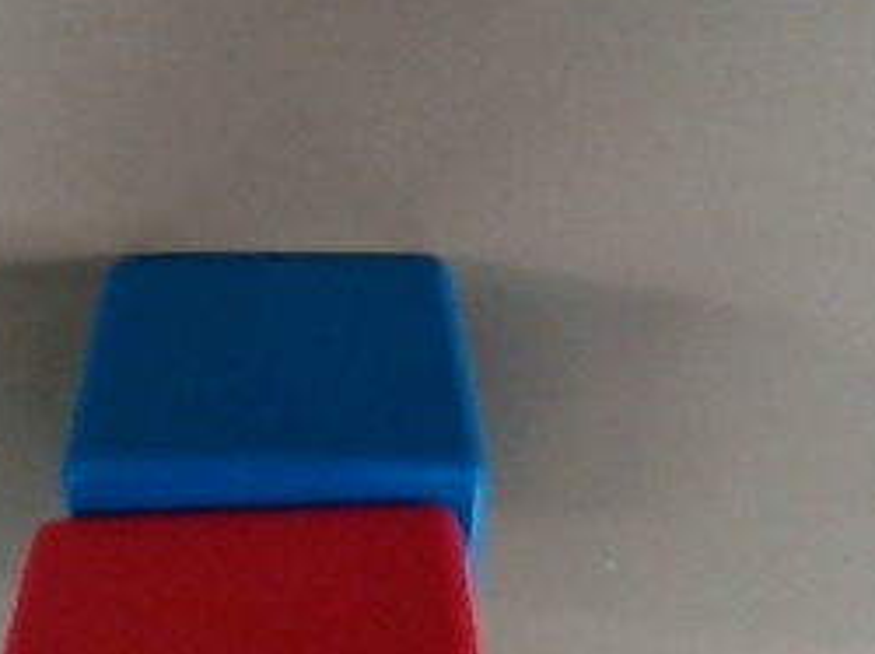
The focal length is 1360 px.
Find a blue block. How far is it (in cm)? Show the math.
Location: (271, 386)
Endpoints: (80, 367), (477, 410)
Apparent size = sqrt((477 - 80)^2 + (410 - 367)^2) = 399 px
True size: about 5.1 cm
Distance = focal length * true size / apparent size = 1360 * 5.1 / 399 = 17.4 cm
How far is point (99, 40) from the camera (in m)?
0.177
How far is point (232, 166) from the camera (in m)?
0.187
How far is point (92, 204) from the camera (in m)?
0.190
